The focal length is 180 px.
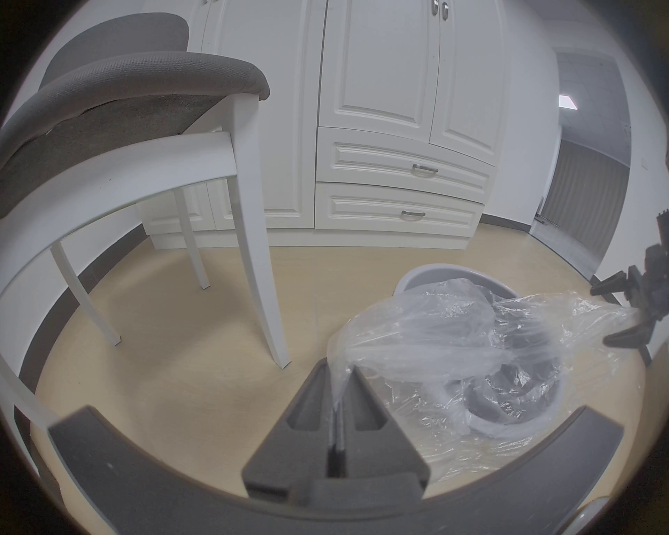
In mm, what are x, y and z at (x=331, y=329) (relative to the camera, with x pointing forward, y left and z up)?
(424, 6, -148)

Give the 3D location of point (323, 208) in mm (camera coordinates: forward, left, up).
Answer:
(648, 38, 223)

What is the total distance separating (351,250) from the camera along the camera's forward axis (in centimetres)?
74.2

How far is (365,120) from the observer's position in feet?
1.557

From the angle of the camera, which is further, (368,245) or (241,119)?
(368,245)

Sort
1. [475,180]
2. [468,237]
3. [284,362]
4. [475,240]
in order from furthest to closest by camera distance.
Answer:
1. [475,240]
2. [468,237]
3. [475,180]
4. [284,362]

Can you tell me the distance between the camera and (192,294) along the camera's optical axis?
0.468 m

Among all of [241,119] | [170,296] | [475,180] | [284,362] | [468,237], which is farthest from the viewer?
[468,237]

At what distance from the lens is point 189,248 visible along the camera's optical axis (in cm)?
40.3

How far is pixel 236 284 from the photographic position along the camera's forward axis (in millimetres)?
526

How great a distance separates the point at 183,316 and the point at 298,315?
1.075 ft

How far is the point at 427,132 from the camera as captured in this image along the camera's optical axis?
50.2 cm

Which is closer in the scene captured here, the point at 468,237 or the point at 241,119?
the point at 241,119

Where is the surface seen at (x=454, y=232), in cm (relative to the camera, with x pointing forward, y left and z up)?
(75.7, -58.2, 17.2)

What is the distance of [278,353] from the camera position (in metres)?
0.296

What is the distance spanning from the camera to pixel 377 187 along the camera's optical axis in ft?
2.011

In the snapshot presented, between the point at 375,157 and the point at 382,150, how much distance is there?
33 millimetres

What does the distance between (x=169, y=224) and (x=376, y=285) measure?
86.9cm

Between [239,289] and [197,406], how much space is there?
341 millimetres

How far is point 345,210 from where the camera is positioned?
663 millimetres

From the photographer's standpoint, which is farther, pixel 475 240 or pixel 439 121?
pixel 475 240

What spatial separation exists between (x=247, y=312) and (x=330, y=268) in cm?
30.8

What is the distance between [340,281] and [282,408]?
39.0 centimetres
